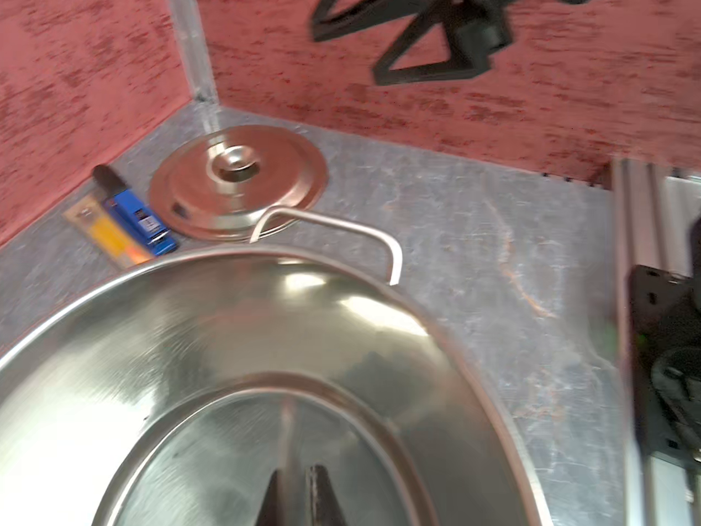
- farther object (pixel <546, 348> | pixel <558, 233>): Pixel <558, 233>
- pixel <61, 292> camera depth: 15.6 inches
- pixel <61, 292> → pixel <558, 233> length: 23.7 inches
- pixel <77, 254> camera depth: 17.2 inches
- pixel <159, 238> distance from viewpoint: 16.9 inches
- pixel <122, 47> range from camera: 22.5 inches
- camera range to pixel <606, 319>: 16.3 inches
- point-to-point distance pixel <159, 238>–pixel <122, 47>: 14.3 inches
